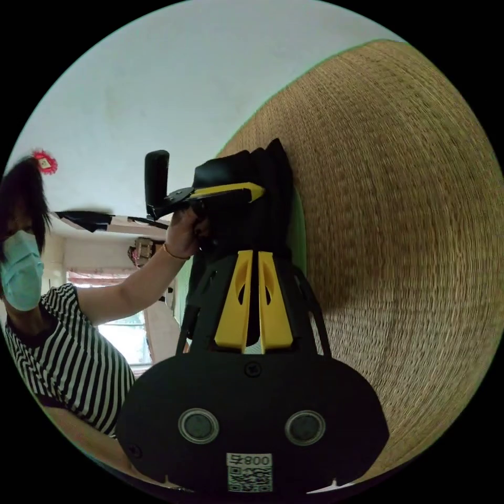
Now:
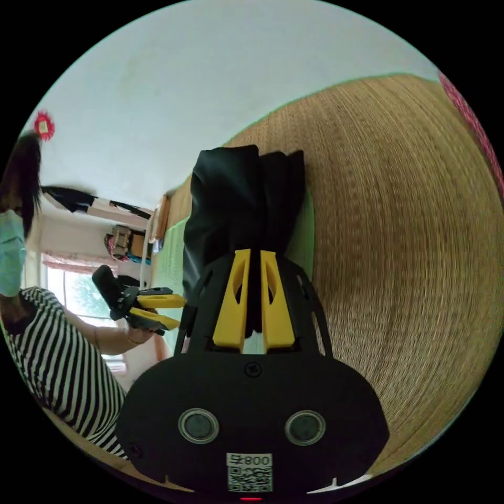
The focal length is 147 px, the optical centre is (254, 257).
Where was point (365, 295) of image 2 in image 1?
[360, 307]
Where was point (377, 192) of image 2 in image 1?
[370, 182]
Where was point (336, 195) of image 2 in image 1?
[325, 191]
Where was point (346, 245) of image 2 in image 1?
[338, 249]
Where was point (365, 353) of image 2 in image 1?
[361, 368]
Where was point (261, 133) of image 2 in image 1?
[251, 134]
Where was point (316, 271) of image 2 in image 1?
[310, 280]
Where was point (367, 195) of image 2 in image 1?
[358, 187]
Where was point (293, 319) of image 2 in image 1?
on the gripper
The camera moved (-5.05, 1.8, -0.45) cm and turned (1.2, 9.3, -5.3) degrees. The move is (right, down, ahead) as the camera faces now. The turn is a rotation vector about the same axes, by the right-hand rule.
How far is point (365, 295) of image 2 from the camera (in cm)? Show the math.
Same point in image 1: (360, 307)
Lens distortion: too large to triangulate
Depth by eye ≈ 14.8 cm
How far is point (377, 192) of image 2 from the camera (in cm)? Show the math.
Same point in image 1: (370, 182)
Lens distortion: too large to triangulate
Depth by eye ≈ 14.3 cm
